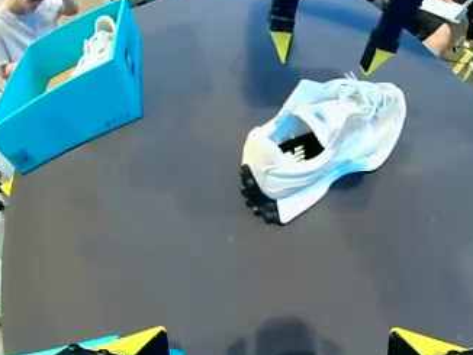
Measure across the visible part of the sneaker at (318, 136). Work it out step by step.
True size ~ 12.9 cm
Edge pixels: (292, 92), (342, 177)
Size in pixels = sqrt((342 - 292)**2 + (177 - 92)**2) = 99 px
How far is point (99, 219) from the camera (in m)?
0.410
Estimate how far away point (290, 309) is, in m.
0.343
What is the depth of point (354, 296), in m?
0.346
